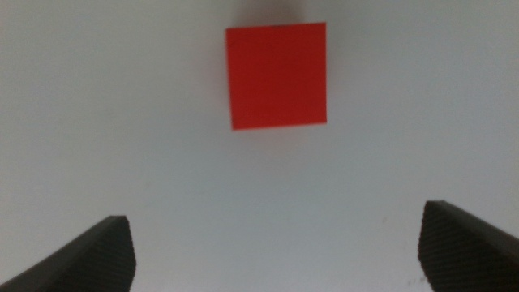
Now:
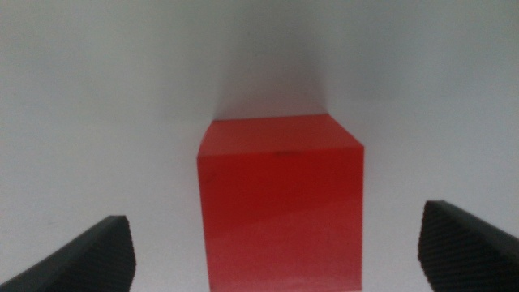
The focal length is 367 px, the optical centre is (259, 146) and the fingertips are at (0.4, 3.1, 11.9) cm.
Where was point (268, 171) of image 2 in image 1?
[269, 38]
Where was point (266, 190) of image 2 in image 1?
[268, 51]
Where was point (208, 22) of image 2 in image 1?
out of view
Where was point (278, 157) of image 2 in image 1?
[274, 28]
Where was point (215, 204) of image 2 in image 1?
[236, 61]
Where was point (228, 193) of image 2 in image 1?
[244, 53]
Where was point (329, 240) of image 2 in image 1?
[306, 90]
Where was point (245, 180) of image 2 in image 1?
[254, 44]
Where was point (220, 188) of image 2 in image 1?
[240, 50]
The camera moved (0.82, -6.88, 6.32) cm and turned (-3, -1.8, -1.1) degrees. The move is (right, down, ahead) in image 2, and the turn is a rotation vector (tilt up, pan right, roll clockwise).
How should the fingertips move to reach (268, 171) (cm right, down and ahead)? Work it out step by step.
In image 1: (269, 38)
Lens distortion: small
Corrected for the turn = (269, 38) rotated by (3, 1.8, 1.1) degrees = (283, 17)
Parallax in y = 17 - 171 = -154 px
Pixels from centre = 17 - 146 = -129 px
Depth = (focal length × move down - pixels from centre × move ahead) / parallax = (367 × (-6.88) - (-129) × 6.32) / (-154) = (-2524.96 - (-815.28)) / (-154) = -1709.68 / (-154) = 11.1 cm
Right of the camera = (x - centre x) × depth / focal length = (268 - 259) × 11.1 / 367 = 0.3 cm
Down from the camera = (y - centre y) × depth / focal length = (171 - 146) × 11.1 / 367 = 0.8 cm
Offset = (right, down, depth) - fingertips = (0.3, 0.8, 11.1) - (0.4, 3.1, 11.9) = (-0.1, -2.3, -0.8) cm
Between the fingers? no
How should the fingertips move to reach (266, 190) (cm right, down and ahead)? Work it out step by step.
In image 1: (268, 51)
Lens distortion: small
Corrected for the turn = (268, 51) rotated by (3, 1.8, 1.1) degrees = (282, 30)
Parallax in y = 30 - 190 = -160 px
Pixels from centre = 30 - 146 = -116 px
Depth = (focal length × move down - pixels from centre × move ahead) / parallax = (367 × (-6.88) - (-116) × 6.32) / (-160) = (-2524.96 - (-733.12)) / (-160) = -1791.84 / (-160) = 11.2 cm
Right of the camera = (x - centre x) × depth / focal length = (266 - 259) × 11.2 / 367 = 0.2 cm
Down from the camera = (y - centre y) × depth / focal length = (190 - 146) × 11.2 / 367 = 1.3 cm
Offset = (right, down, depth) - fingertips = (0.2, 1.3, 11.2) - (0.4, 3.1, 11.9) = (-0.2, -1.8, -0.7) cm
Between the fingers? no
